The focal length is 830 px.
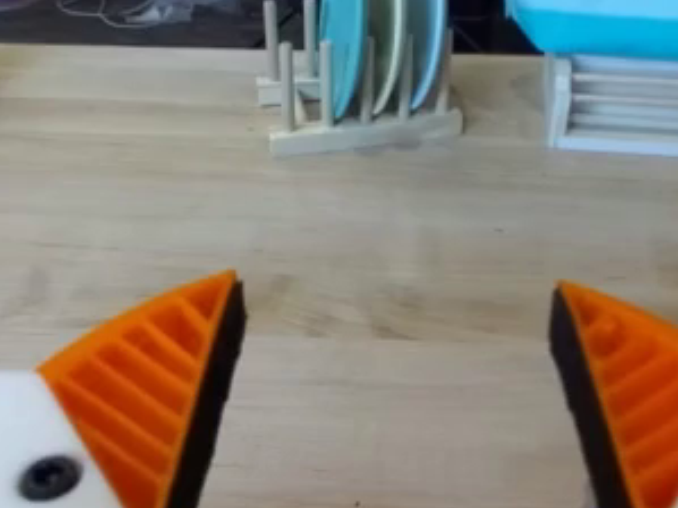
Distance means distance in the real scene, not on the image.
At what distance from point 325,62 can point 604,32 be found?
16.9 cm

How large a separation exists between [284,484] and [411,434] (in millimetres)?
55

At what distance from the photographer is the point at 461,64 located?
56.2 centimetres

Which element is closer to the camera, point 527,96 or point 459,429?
point 459,429

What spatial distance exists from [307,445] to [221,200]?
0.170 meters

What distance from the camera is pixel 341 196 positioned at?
18.07 inches

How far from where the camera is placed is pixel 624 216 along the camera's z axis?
1.432 feet

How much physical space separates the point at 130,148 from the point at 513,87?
0.804 ft

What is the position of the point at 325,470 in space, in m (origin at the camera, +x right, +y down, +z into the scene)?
(-0.005, 0.086, 0.330)

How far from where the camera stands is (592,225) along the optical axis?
1.419ft

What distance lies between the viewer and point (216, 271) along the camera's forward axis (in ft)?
1.374

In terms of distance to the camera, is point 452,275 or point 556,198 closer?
point 452,275

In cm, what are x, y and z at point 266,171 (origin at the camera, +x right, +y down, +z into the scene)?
(-4.1, -4.8, 48.0)

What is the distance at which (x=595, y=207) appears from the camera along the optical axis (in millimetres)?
444

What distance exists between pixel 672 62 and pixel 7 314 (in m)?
0.402

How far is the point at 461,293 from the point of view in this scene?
39.9 centimetres

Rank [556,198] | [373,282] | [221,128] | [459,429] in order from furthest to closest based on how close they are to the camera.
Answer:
[221,128], [556,198], [373,282], [459,429]

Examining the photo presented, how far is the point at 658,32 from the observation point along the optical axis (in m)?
0.487

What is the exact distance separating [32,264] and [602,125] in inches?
13.16

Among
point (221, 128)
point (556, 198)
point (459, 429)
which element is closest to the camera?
point (459, 429)

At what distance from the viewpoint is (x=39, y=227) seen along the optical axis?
449 mm

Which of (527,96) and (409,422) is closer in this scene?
(409,422)

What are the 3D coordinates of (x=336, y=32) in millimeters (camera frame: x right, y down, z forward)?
(-1, -130, 490)
